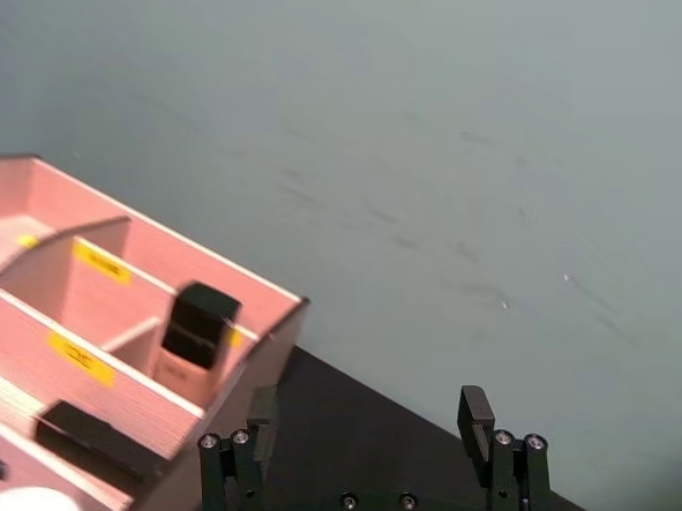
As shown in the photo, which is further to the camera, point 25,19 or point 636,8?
point 25,19

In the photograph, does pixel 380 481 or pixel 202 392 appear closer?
pixel 202 392

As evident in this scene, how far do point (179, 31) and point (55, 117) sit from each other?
225mm

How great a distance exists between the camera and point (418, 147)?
1.470ft

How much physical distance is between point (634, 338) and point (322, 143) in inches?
14.24

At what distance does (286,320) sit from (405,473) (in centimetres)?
20.9

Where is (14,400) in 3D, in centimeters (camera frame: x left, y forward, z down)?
(20.6, 28.7, 9.2)

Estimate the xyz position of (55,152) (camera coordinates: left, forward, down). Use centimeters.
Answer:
(38.3, 61.1, -13.8)

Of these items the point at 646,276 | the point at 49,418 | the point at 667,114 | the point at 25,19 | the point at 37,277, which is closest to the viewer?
the point at 49,418

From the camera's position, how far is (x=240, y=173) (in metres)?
0.522

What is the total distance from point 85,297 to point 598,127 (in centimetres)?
44.2

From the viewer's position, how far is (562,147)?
1.328 ft

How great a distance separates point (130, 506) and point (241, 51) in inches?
17.12

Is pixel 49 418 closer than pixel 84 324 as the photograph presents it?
Yes

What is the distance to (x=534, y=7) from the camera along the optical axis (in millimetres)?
385

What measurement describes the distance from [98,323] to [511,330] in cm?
37.7

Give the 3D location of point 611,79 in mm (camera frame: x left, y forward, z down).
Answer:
(-230, 379, -150)

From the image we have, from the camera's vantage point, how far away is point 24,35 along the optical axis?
0.579 metres

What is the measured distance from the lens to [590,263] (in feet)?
1.382

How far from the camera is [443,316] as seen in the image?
1.583 feet

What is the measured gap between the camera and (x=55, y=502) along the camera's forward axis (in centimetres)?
14.9

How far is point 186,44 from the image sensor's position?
505mm

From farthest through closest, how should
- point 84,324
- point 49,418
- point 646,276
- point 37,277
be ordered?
point 646,276 > point 84,324 > point 37,277 > point 49,418
